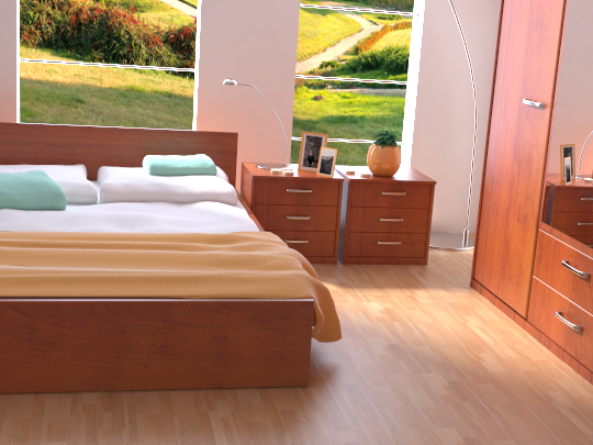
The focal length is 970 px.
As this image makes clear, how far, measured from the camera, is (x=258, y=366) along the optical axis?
315 centimetres

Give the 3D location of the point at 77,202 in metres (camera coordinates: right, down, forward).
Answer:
(-0.95, -0.09, 4.33)

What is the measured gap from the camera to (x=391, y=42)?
7.11 meters

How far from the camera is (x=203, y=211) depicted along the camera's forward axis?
4266mm

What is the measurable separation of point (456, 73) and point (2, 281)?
10.1ft

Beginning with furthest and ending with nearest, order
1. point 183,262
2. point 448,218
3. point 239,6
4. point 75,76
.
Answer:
1. point 75,76
2. point 448,218
3. point 239,6
4. point 183,262

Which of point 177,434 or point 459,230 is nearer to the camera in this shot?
point 177,434

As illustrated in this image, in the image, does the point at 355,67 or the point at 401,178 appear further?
the point at 355,67

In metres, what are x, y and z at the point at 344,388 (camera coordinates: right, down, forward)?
(0.16, 0.55, 3.20)

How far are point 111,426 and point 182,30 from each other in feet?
15.4

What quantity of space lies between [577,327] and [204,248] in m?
1.37

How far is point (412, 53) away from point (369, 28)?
5.71ft

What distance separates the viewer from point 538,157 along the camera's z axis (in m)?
3.82

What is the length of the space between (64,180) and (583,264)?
2.28 metres

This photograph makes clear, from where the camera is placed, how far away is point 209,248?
139 inches

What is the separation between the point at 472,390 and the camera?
324cm

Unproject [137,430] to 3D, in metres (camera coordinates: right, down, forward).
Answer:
(-0.45, 0.59, 2.81)

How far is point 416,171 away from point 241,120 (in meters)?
0.98

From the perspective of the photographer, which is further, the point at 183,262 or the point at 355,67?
the point at 355,67

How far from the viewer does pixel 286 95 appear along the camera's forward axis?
17.1ft

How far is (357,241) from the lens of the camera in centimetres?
474

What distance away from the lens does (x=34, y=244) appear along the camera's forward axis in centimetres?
344

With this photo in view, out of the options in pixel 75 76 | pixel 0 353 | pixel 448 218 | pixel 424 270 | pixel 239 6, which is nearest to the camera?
pixel 0 353
